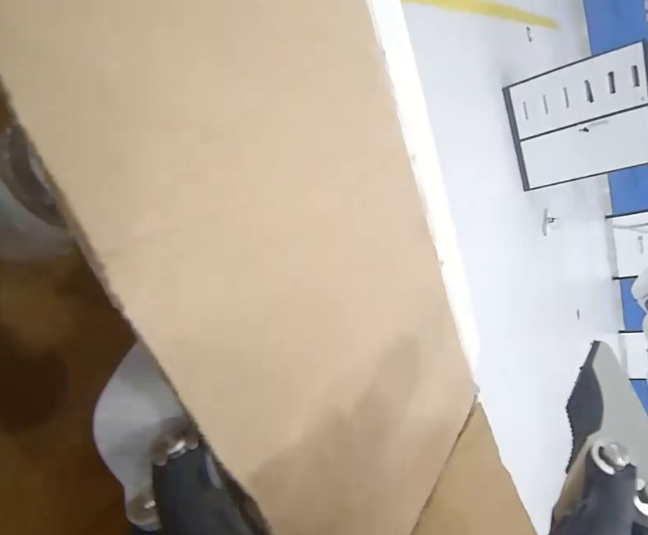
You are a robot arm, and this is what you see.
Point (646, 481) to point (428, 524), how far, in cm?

They're about 9.3 cm apart.

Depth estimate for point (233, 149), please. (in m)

Maybe 0.098 m.

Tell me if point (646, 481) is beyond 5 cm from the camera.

Yes

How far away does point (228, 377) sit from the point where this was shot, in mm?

Point (228, 377) sits about 90 mm away.

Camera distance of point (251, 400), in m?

The depth is 0.093 m.

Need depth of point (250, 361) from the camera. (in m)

Depth: 0.095 m.

